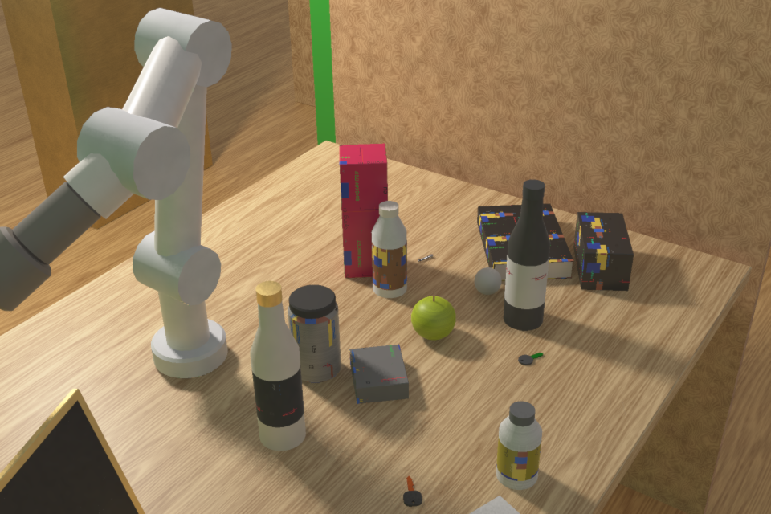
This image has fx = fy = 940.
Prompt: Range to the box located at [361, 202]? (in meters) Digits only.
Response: 1.46

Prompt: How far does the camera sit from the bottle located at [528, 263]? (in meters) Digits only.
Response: 1.34

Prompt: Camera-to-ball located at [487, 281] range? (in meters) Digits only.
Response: 1.46

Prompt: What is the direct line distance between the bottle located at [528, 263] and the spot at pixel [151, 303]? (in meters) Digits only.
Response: 0.59

